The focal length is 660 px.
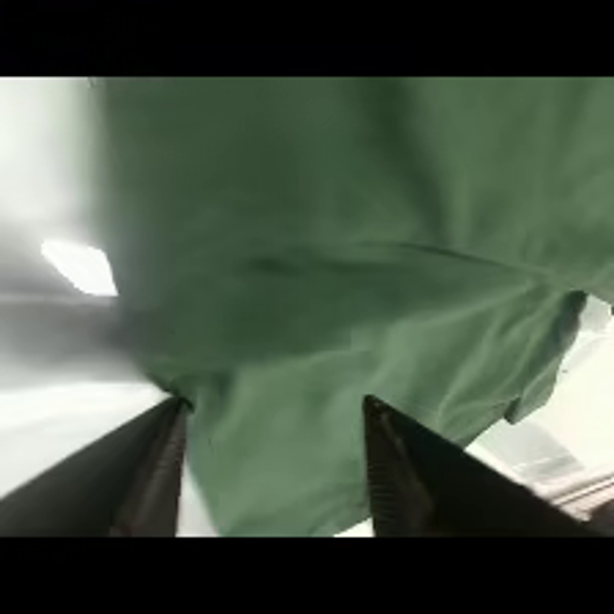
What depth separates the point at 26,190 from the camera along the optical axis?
12.2 centimetres

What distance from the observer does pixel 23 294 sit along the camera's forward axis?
136 millimetres

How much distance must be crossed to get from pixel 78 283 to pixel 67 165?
2.9 cm

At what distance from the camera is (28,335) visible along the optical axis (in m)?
0.14

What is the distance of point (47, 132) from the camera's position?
117 mm

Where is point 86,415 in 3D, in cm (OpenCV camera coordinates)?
(-5.2, 2.5, 17.0)

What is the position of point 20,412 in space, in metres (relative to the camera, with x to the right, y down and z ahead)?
(-0.064, 0.023, 0.158)

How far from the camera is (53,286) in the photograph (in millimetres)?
139

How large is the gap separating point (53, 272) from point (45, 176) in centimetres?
2.3

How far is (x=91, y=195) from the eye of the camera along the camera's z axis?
129 mm

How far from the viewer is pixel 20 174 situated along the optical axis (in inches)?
4.69

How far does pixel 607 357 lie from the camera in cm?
35.7

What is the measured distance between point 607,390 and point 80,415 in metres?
0.34

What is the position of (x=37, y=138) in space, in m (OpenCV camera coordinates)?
(-0.044, -0.032, 0.116)

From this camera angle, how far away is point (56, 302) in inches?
5.59
